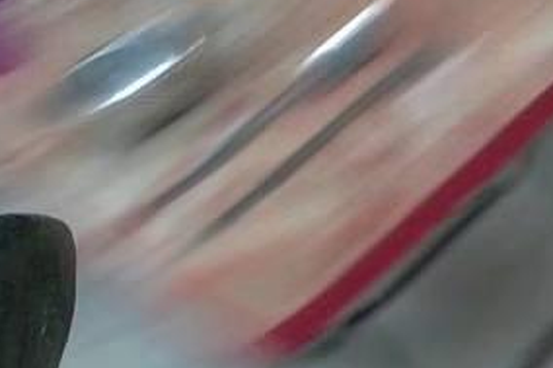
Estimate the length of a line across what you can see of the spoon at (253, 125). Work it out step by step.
True size: about 18.1 cm
Endpoints: (144, 214), (386, 18)
Size in the image = sqrt((386 - 144)^2 + (214 - 18)^2) = 311 px
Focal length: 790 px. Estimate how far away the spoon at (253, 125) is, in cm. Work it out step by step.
Distance from the camera = focal length * true size / size in the image = 790 * 18.1 / 311 = 46.0 cm
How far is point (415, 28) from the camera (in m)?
0.466
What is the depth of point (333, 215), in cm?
35.4
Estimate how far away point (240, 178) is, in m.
0.406
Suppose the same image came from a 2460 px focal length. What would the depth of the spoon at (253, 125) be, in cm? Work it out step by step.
Distance from the camera = focal length * true size / size in the image = 2460 * 18.1 / 311 = 143.2 cm
